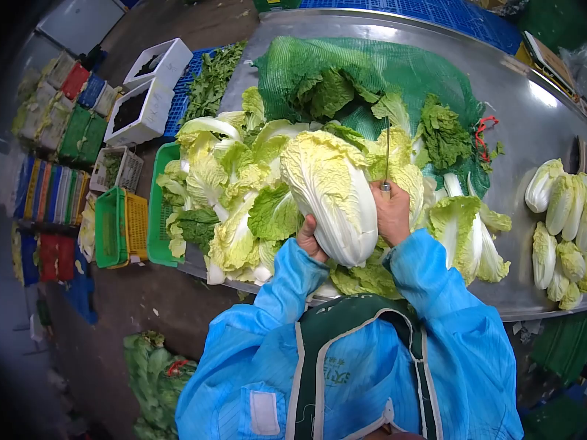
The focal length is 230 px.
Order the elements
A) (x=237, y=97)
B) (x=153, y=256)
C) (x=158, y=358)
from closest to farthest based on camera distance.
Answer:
(x=237, y=97) → (x=153, y=256) → (x=158, y=358)

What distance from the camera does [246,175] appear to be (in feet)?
1.792

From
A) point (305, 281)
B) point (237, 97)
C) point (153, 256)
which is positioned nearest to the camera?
point (305, 281)

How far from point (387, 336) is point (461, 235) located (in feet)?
1.209

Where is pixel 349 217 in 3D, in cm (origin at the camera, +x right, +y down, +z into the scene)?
(7.8, -0.4, 30.9)

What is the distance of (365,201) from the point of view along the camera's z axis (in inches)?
12.13

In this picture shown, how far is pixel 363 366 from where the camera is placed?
0.618 ft

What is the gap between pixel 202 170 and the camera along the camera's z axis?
20.62 inches

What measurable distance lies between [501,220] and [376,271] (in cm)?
38.1

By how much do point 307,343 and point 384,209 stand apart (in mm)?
228

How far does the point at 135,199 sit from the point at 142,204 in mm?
116

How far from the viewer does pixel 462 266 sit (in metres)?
0.451

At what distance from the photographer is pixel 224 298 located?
1.360m

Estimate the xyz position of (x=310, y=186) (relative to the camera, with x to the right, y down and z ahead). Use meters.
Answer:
(0.024, -0.047, 0.315)

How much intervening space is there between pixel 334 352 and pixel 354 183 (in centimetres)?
21.7

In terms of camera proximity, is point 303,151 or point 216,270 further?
point 216,270

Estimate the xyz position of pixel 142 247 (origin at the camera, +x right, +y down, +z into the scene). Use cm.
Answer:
(-111.0, 19.5, 137.6)

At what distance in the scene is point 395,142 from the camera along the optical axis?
1.630 feet

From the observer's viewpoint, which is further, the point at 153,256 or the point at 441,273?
the point at 153,256

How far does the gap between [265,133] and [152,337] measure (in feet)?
5.618

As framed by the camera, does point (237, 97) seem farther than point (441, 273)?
Yes

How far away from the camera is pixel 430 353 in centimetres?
21.5

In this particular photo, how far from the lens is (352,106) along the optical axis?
558 millimetres
